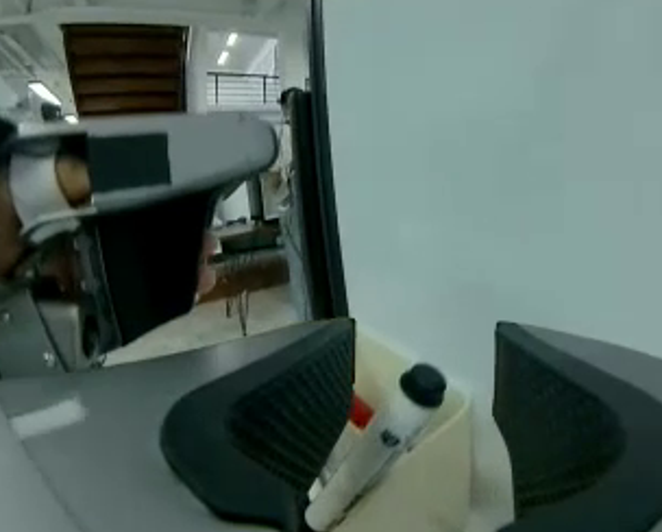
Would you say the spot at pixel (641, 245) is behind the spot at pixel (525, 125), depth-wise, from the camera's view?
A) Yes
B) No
B
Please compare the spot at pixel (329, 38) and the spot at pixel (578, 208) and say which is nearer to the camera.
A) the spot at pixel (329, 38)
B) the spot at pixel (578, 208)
B
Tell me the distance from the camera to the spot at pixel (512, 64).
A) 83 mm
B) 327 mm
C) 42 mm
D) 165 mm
A
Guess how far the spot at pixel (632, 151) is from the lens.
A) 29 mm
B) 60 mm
B
